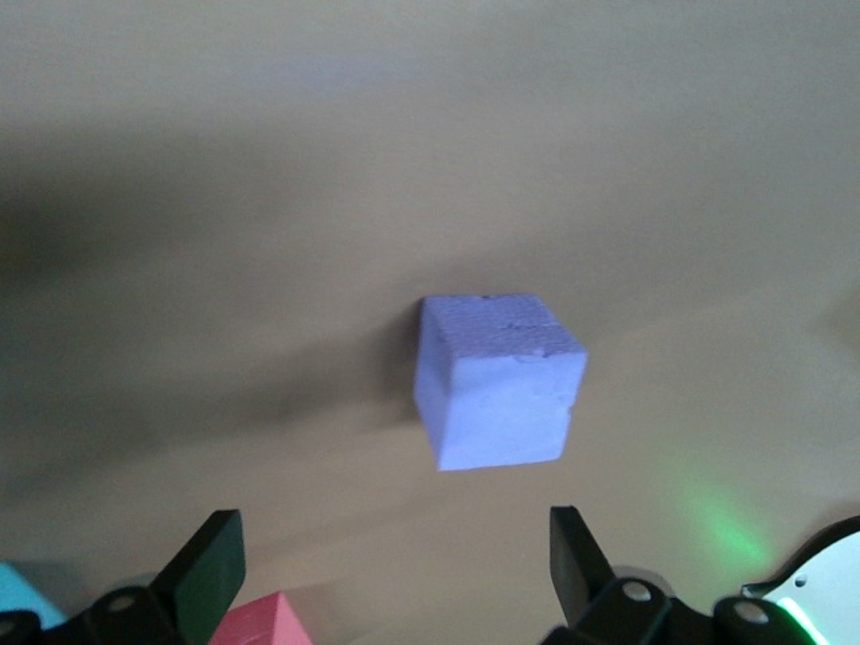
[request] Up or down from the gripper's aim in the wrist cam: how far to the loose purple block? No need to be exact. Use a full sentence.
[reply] The gripper's vertical error to the loose purple block, expressed in its own frame, is 0.03 metres up.
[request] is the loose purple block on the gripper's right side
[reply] yes
